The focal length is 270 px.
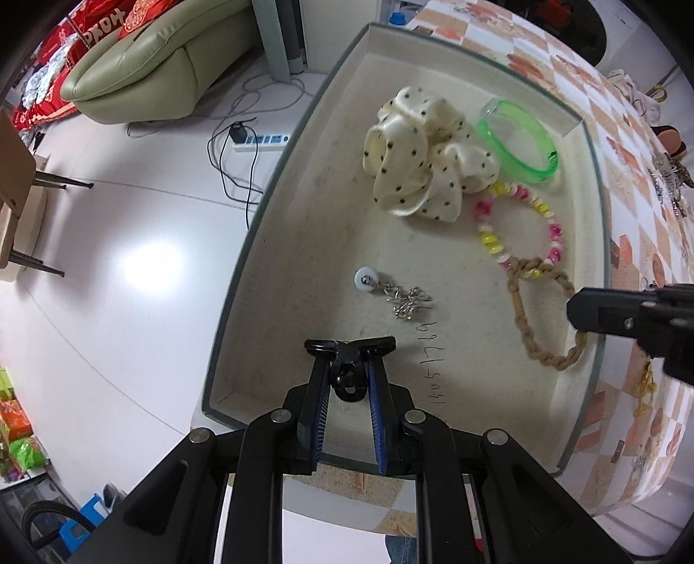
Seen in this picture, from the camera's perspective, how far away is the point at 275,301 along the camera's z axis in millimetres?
139

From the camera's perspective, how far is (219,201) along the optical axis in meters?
0.739

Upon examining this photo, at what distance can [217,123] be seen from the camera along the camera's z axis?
76.4 centimetres

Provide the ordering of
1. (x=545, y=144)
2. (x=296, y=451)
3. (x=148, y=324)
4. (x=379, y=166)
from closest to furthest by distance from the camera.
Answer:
(x=296, y=451) → (x=379, y=166) → (x=545, y=144) → (x=148, y=324)

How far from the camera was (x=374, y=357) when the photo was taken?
0.393 ft

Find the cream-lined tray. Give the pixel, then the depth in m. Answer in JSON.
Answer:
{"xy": [278, 226], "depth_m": 0.133}

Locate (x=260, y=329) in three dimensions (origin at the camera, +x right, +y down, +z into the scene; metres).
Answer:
(-0.048, 0.017, 0.136)

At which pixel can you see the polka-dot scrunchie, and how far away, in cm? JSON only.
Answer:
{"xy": [419, 163], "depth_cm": 10.8}

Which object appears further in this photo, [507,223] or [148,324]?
[148,324]

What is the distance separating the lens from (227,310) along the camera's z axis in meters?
0.108

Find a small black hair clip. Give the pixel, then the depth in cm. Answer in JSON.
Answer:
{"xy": [349, 347], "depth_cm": 12.1}

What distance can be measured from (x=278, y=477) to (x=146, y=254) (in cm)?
97.1

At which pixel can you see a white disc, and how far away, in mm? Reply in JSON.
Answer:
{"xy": [366, 279], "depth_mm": 133}

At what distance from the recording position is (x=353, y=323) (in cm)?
13.8

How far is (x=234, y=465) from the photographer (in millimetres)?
63

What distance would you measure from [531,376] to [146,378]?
0.997 m

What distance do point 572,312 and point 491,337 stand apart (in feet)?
0.167

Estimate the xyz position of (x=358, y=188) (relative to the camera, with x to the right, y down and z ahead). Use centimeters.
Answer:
(0.4, -6.2, 14.6)

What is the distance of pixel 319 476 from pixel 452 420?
83mm

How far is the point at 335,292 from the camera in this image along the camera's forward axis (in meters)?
0.140

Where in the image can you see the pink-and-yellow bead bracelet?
[518, 230]

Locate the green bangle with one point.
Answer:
(518, 145)

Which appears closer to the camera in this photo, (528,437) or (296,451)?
(296,451)
